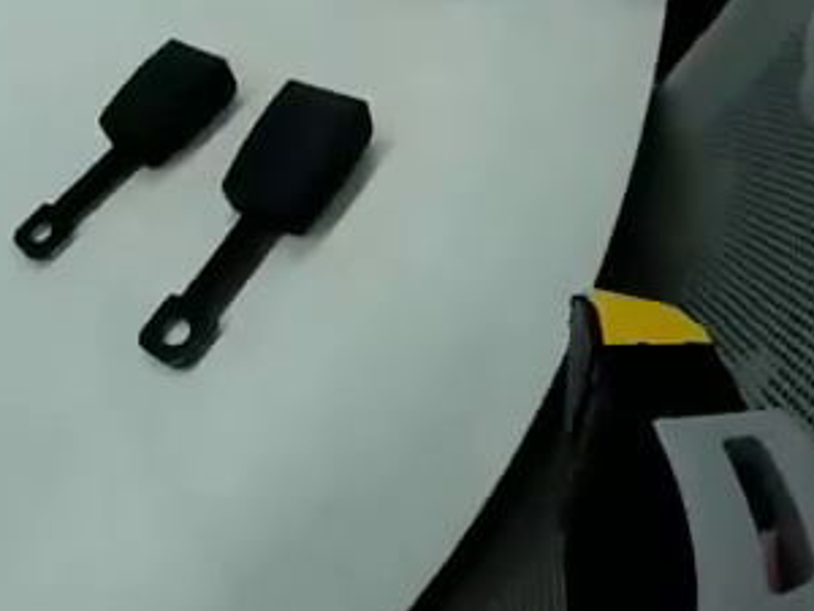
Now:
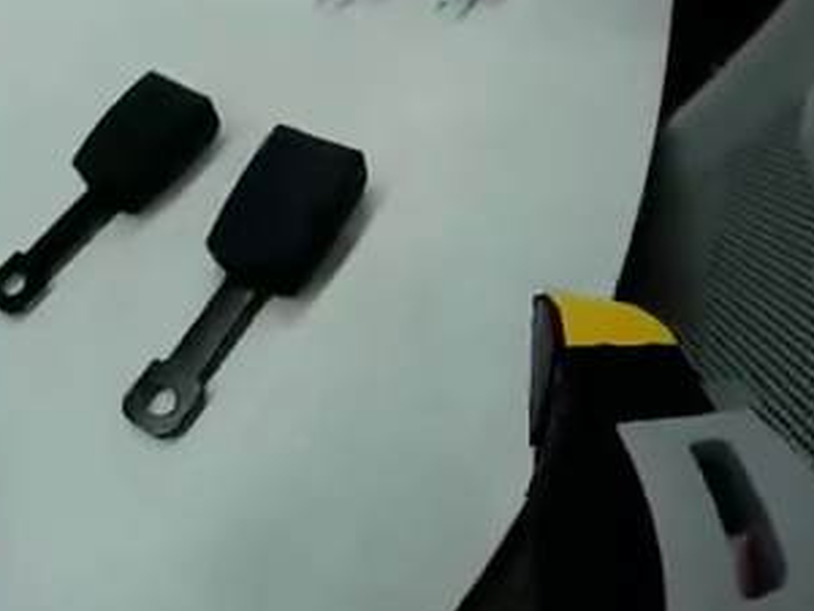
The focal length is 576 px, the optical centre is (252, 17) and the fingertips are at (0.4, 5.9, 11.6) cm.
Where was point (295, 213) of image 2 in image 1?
[305, 160]
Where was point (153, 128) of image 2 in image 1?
[173, 90]
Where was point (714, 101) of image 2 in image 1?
[703, 58]
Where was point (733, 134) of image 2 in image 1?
[724, 90]
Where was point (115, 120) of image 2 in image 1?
[137, 84]
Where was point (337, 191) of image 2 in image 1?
[345, 138]
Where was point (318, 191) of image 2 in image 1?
[327, 139]
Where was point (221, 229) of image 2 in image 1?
[234, 176]
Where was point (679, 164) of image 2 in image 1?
[673, 119]
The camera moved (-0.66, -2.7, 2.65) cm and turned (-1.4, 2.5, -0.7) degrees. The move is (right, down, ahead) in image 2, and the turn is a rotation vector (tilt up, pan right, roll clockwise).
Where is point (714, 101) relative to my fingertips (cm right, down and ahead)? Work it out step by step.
Same point in image 1: (703, 58)
Lens distortion: too large to triangulate
Depth by eye ≈ 22.9 cm
Right of the camera ≈ 24.4 cm
Down from the camera ≈ 4.4 cm
From the fingertips = (right, down, depth) − fingertips = (24.4, 4.4, 22.9) − (0.4, 5.9, 11.6) = (24.0, -1.5, 11.3) cm
Between the fingers? no
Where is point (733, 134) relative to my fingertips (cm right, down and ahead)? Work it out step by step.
Same point in image 1: (724, 90)
Lens distortion: too large to triangulate
Depth by eye ≈ 20.6 cm
Right of the camera ≈ 23.8 cm
Down from the camera ≈ 5.8 cm
From the fingertips = (right, down, depth) − fingertips = (23.8, 5.8, 20.6) − (0.4, 5.9, 11.6) = (23.4, -0.1, 9.0) cm
Between the fingers? no
